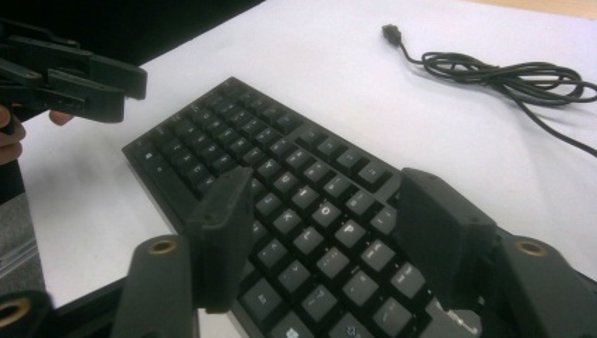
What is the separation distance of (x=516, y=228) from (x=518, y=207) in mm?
16

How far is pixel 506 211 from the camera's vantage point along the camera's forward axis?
0.184 meters

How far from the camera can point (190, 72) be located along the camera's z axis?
0.381 metres

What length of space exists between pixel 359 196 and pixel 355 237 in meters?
0.027

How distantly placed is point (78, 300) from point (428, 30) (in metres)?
0.384

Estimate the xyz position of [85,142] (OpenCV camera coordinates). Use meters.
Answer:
(-0.224, -0.027, 0.319)

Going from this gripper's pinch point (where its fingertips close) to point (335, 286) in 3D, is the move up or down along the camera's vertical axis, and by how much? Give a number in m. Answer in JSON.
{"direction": "down", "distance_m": 0.053}

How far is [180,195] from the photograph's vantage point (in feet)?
0.718

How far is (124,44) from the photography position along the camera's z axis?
44.8 cm

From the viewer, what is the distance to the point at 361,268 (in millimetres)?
160

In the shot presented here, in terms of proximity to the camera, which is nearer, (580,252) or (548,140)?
(580,252)

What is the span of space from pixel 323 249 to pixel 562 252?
128 mm

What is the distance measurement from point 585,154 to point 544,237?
2.97 inches

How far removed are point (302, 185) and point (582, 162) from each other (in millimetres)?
181

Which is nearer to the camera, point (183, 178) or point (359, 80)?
point (183, 178)

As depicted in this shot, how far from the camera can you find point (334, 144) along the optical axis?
0.216 m

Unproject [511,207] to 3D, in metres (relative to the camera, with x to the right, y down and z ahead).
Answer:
(0.130, 0.024, 0.185)

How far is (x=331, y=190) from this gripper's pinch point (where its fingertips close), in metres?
0.079

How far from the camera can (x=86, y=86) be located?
18.9 cm

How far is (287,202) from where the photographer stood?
0.197 meters

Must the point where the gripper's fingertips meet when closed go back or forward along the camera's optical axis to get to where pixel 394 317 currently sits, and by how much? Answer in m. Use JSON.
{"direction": "forward", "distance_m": 0.026}

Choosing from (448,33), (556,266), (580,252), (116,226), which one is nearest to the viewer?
(556,266)

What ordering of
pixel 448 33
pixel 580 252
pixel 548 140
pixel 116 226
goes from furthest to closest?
pixel 448 33 → pixel 116 226 → pixel 548 140 → pixel 580 252

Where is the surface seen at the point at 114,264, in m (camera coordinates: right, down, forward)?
(-0.128, 0.067, 0.213)

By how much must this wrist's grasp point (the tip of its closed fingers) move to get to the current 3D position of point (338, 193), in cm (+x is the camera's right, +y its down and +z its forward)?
(1.6, 0.9, 7.6)

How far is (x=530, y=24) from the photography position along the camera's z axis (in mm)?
309

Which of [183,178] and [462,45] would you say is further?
[462,45]
